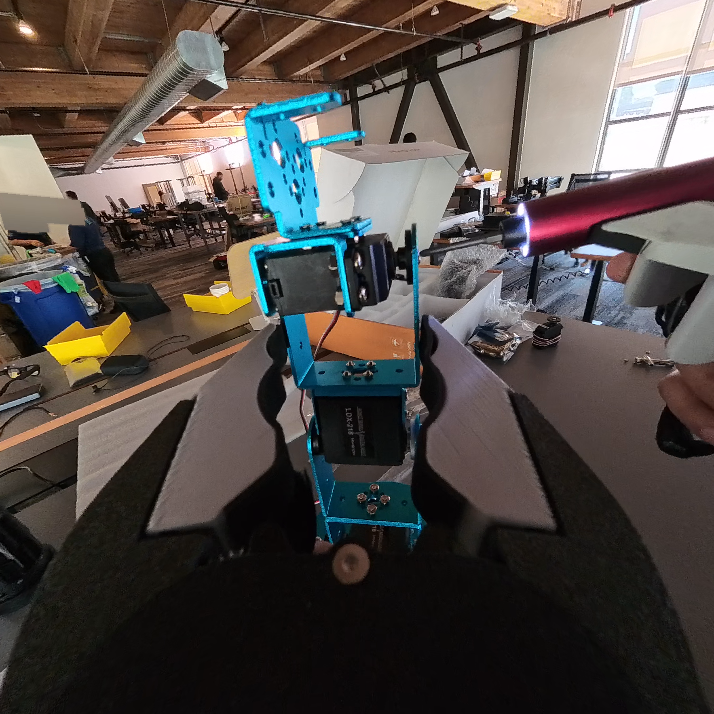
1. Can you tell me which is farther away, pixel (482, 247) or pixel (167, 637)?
Pixel (482, 247).
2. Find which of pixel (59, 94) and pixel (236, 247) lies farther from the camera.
Pixel (59, 94).
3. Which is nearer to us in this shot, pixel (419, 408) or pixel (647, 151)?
Pixel (419, 408).
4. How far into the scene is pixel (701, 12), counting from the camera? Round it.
3.8 meters.
